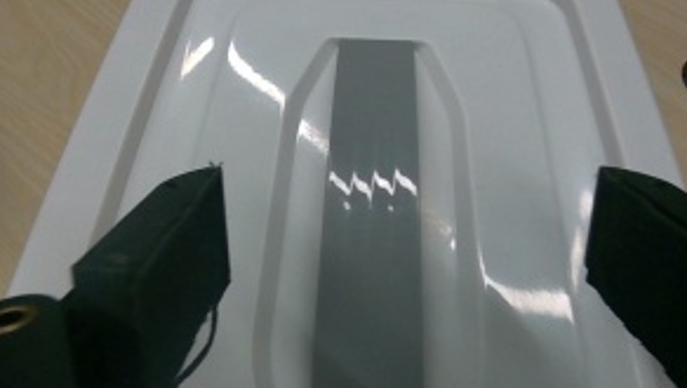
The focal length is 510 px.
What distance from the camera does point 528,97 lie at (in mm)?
290

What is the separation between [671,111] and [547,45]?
88 millimetres

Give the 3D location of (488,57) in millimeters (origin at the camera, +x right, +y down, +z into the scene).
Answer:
(88, -83, 302)

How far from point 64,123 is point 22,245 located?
82 millimetres

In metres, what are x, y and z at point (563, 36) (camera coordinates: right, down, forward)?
(0.137, -0.098, 0.306)

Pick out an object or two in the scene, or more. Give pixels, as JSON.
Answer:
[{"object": "grey strip", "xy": [372, 186]}, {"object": "lid", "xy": [219, 57]}]

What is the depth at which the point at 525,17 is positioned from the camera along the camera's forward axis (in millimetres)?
313

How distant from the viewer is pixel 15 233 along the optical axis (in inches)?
11.41

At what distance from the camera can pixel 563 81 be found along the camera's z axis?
29.3 centimetres

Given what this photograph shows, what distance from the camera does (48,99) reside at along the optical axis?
0.333 metres

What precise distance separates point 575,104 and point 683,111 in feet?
0.260

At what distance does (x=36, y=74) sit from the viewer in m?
0.344

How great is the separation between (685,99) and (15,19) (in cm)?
46.0

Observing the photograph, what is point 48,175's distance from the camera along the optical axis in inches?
12.09

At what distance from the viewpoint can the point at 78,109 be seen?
0.329 m
